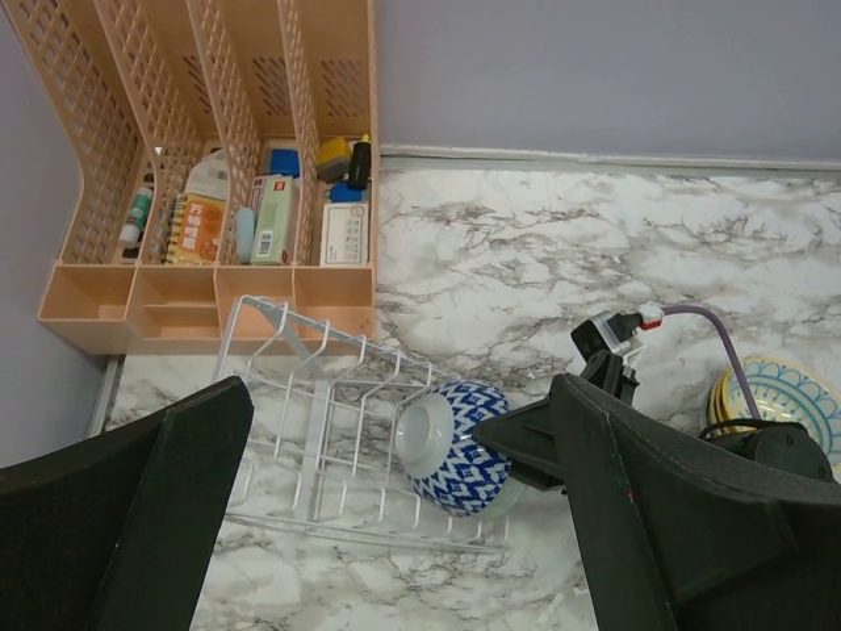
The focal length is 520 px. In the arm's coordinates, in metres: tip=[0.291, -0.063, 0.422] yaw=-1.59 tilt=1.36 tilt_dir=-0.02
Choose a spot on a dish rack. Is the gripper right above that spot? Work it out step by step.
Dish rack: pixel (319, 472)
Where the gripper would land: (398, 531)
Offset right in the image ≈ -0.081 m
Offset up in the image ≈ 0.055 m
Image right, in the arm's axes = (cos(yaw), sin(yaw)) = (cos(-1.59), sin(-1.59)) = (-0.019, -1.000)
Image up, in the arm's axes = (-sin(yaw), cos(yaw)) = (1.000, -0.019)
Move = offset right × image right + offset up × image up = -0.081 × (-0.019, -1.000) + 0.055 × (1.000, -0.019) = (0.057, 0.080) m
Goal = tip + move = (0.291, -0.063) + (0.057, 0.080) = (0.348, 0.017) m
Distance to move = √(0.057² + 0.080²) = 0.098 m
Lined up (within 0.02 m)? 0.098 ≥ 0.02, so no
